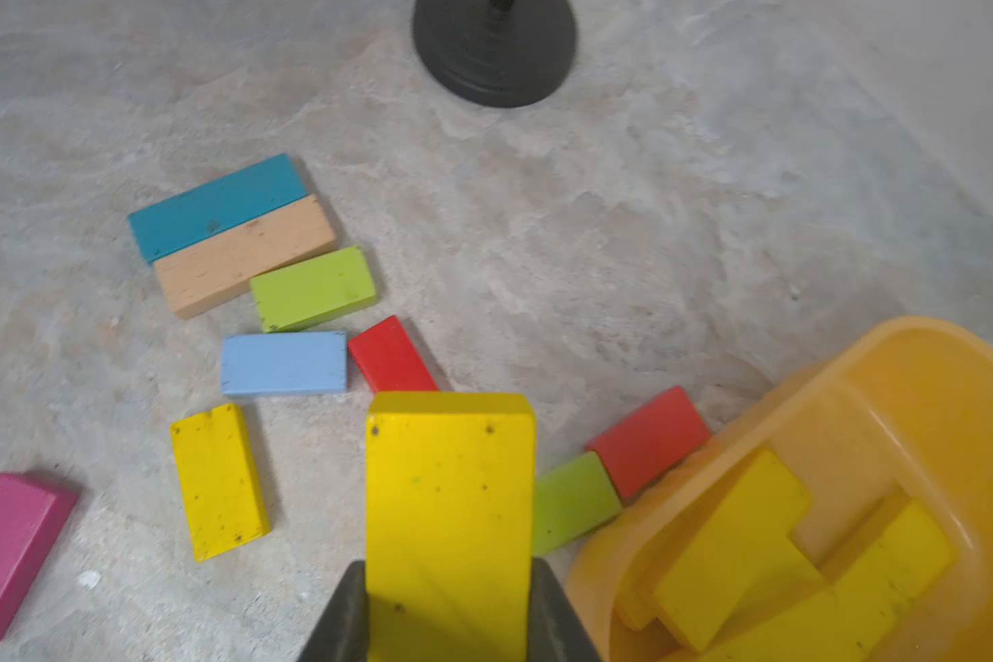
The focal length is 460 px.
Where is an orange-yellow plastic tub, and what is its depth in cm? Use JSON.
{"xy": [919, 412], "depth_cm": 24.7}
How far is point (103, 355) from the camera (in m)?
0.238
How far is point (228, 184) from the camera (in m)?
0.260
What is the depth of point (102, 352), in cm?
23.8
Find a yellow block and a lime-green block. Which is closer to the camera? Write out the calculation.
Yellow block: at (448, 446), depth ≈ 8.2 cm
Lime-green block: at (303, 293), depth ≈ 24.4 cm
Comparison: 8.2 < 24.4
Closer: yellow block
